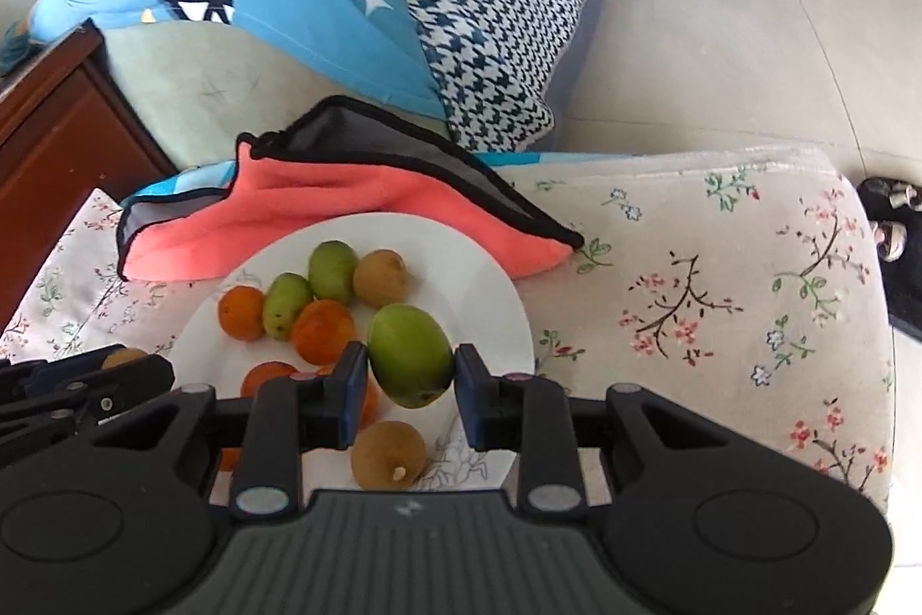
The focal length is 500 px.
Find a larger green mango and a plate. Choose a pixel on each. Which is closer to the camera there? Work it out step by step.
Larger green mango: at (412, 353), depth ≈ 13.5 cm
Plate: at (481, 270), depth ≈ 22.7 cm
Comparison: 13.5 < 22.7
Closer to the camera: larger green mango
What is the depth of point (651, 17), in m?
0.95
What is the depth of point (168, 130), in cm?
45.2
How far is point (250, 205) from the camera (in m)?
0.30
